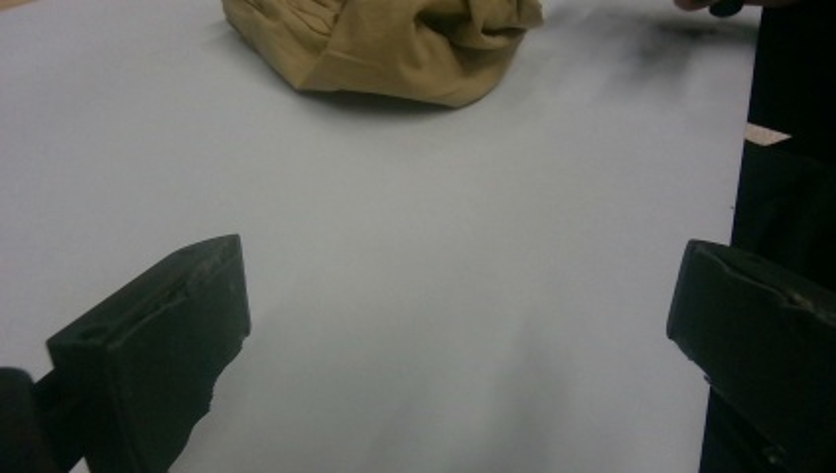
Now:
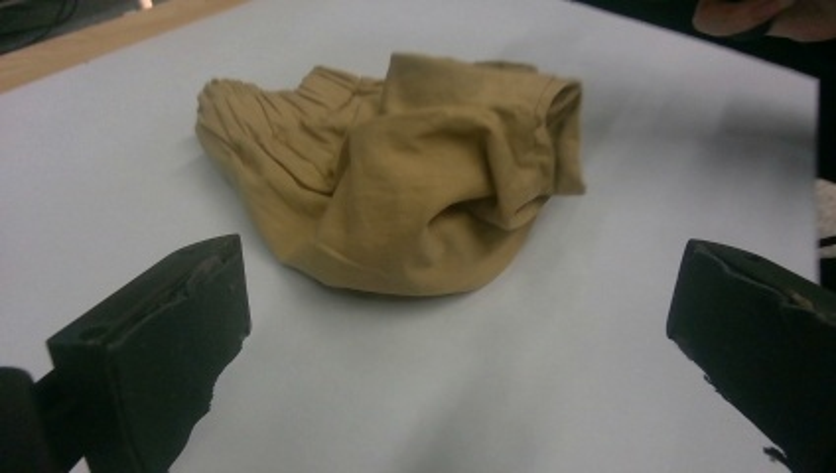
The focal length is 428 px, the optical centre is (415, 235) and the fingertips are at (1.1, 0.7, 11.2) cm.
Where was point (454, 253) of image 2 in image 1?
[438, 61]
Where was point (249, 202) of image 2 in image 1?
[270, 45]
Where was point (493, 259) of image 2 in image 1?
[473, 83]
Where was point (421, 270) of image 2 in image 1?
[412, 69]
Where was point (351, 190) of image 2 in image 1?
[354, 3]
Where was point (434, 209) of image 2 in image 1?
[418, 5]
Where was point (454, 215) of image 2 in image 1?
[435, 31]
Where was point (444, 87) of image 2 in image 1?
out of view
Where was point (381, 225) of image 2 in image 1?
[378, 23]
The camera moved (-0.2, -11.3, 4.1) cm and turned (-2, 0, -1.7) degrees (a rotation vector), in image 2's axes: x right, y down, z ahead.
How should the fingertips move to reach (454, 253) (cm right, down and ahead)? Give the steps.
In image 1: (438, 61)
Lens distortion: small
Corrected for the turn = (438, 61) rotated by (2, 0, 1.7) degrees = (444, 44)
Disparity in y = 44 - 253 = -209 px
Pixels from centre = 44 - 235 = -191 px
Depth = (focal length * move down - pixels from centre * move ahead) / disparity = (428 * (-11.3) - (-191) * 4.1) / (-209) = (-4836.4 - (-783.1)) / (-209) = -4053.3 / (-209) = 19.4 cm
Right of the camera = (x - centre x) * depth / focal length = (454 - 415) * 19.4 / 428 = 1.8 cm
Down from the camera = (y - centre y) * depth / focal length = (253 - 235) * 19.4 / 428 = 0.8 cm
From the fingertips = (right, down, depth) - fingertips = (1.8, 0.8, 19.4) - (1.1, 0.7, 11.2) = (0.7, 0.1, 8.2) cm
Between the fingers? no
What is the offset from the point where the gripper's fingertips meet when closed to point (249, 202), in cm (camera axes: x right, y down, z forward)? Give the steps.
In image 1: (270, 45)
Lens distortion: small
Corrected for the turn = (270, 45) rotated by (2, 0, 1.7) degrees = (274, 23)
Disparity in y = 23 - 202 = -179 px
Pixels from centre = 23 - 235 = -212 px
Depth = (focal length * move down - pixels from centre * move ahead) / disparity = (428 * (-11.3) - (-212) * 4.1) / (-179) = (-4836.4 - (-869.2)) / (-179) = -3967.2 / (-179) = 22.2 cm
Right of the camera = (x - centre x) * depth / focal length = (249 - 415) * 22.2 / 428 = -8.6 cm
Down from the camera = (y - centre y) * depth / focal length = (202 - 235) * 22.2 / 428 = -1.7 cm
From the fingertips = (right, down, depth) - fingertips = (-8.6, -1.7, 22.2) - (1.1, 0.7, 11.2) = (-9.7, -2.4, 11.0) cm
Between the fingers? no
